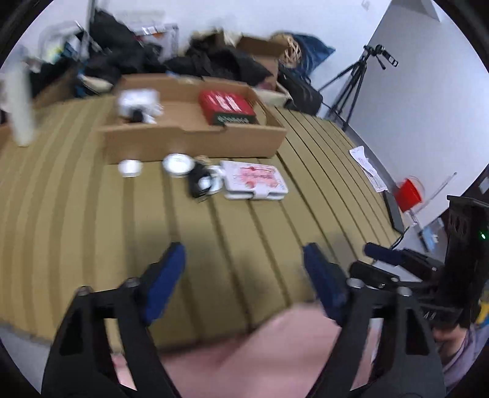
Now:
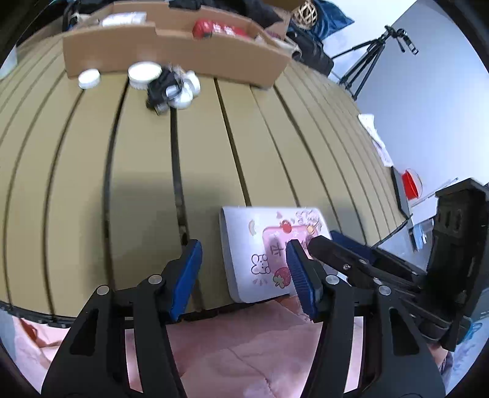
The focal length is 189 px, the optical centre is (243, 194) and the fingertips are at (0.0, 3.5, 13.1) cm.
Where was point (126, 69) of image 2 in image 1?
[161, 160]
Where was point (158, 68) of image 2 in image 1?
[189, 160]
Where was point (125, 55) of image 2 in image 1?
[158, 147]
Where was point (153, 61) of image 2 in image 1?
[183, 152]
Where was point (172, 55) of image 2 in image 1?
[196, 145]
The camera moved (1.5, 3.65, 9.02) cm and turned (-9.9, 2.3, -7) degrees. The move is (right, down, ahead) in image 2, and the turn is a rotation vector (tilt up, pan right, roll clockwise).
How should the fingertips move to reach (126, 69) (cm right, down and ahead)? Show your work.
Same point in image 1: (161, 160)
Lens distortion: too large to triangulate
Estimated depth ~ 15.9 cm
Right of the camera ~ -14.2 cm
Down from the camera ~ -15.3 cm
Offset = (right, down, depth) - fingertips = (-14.2, -15.3, 15.9) - (0.0, 3.5, 13.1) = (-14.2, -18.8, 2.8) cm
Between the fingers? no
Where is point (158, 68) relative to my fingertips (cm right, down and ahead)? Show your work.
Same point in image 1: (189, 160)
Lens distortion: too large to triangulate
Estimated depth ~ 16.8 cm
Right of the camera ~ -10.0 cm
Down from the camera ~ -14.9 cm
Offset = (right, down, depth) - fingertips = (-10.0, -14.9, 16.8) - (0.0, 3.5, 13.1) = (-10.0, -18.4, 3.7) cm
Between the fingers? no
